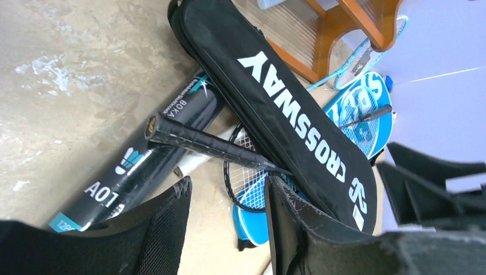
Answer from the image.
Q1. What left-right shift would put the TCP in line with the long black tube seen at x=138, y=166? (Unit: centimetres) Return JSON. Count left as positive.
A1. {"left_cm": 10.5}

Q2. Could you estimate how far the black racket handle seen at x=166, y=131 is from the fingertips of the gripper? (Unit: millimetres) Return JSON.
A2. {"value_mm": 126}

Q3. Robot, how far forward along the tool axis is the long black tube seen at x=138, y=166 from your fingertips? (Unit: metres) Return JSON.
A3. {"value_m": 0.071}

